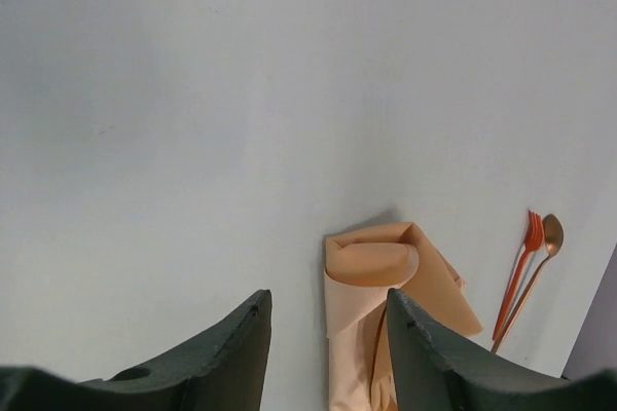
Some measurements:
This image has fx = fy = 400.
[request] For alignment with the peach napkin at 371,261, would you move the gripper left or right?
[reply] Right, no doubt.
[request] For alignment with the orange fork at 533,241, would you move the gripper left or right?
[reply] Right, no doubt.
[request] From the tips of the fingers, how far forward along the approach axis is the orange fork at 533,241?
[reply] 21.1 cm or so.
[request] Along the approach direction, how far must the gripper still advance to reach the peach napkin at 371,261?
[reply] About 8.6 cm, forward only.
